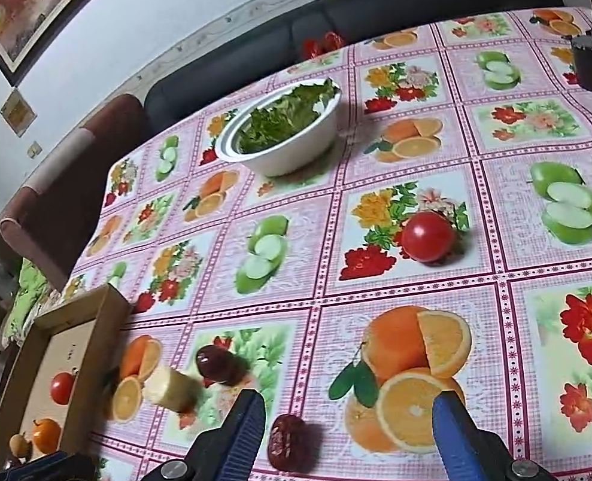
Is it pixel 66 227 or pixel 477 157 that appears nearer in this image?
pixel 477 157

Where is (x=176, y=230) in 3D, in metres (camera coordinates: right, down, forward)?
(-0.146, -0.015, 0.436)

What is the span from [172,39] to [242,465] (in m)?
1.97

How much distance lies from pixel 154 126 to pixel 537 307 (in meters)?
1.80

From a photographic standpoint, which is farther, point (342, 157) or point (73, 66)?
point (73, 66)

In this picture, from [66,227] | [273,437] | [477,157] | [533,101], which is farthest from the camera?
[66,227]

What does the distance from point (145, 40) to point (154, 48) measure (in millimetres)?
76

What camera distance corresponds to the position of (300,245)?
30.1cm

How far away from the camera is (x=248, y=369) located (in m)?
0.24

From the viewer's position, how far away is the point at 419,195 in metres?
0.28

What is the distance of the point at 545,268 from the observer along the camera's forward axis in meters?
0.18

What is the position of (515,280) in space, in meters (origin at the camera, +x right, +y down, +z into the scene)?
(0.127, 0.020, 0.188)

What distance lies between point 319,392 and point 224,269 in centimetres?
16.6

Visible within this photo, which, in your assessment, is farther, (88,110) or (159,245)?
(88,110)

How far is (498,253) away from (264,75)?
1436mm

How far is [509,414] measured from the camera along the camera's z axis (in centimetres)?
13.8

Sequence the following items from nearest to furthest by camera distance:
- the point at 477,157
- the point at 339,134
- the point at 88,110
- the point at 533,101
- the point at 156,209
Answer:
the point at 477,157
the point at 533,101
the point at 339,134
the point at 156,209
the point at 88,110

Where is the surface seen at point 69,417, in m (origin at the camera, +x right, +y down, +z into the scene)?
(-0.202, 0.138, 0.247)

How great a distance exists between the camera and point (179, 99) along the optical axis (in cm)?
156.2

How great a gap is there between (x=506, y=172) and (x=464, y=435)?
0.23 m

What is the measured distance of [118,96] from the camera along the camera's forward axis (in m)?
1.78

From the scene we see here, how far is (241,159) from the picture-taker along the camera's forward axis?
0.36 metres

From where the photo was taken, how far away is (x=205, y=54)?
158.1cm
